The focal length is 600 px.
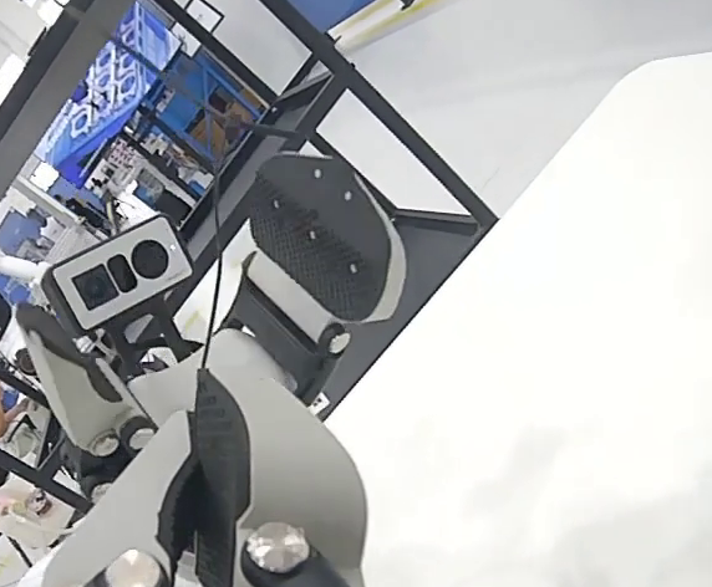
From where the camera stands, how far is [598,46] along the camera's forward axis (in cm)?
197.8

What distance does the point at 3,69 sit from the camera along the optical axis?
472.0 centimetres

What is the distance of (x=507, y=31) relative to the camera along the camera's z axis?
8.350 feet

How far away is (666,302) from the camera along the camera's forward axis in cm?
42.8

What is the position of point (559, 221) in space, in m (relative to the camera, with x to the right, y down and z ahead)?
(0.165, -0.055, 0.561)

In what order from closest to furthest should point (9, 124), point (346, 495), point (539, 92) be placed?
point (346, 495) → point (9, 124) → point (539, 92)

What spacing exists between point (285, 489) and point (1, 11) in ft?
17.703

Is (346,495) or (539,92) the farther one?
(539,92)

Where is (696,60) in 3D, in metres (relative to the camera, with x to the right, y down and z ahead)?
(0.276, -0.189, 0.571)

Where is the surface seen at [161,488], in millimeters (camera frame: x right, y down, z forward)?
(-32, 32, 92)

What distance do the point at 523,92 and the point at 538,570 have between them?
1.978m

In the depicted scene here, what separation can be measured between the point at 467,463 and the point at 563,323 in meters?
0.125

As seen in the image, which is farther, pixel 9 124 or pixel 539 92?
pixel 539 92

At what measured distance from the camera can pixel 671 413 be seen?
374mm

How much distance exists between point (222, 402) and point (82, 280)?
7.08 inches

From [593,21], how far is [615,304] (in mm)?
1917

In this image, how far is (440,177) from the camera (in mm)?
975

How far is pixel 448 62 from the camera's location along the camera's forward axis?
2795 mm

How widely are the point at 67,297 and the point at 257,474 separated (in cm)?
20.2

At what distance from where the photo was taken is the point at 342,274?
0.196m

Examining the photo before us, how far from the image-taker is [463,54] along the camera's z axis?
2.740m

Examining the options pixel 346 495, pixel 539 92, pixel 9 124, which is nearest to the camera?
pixel 346 495
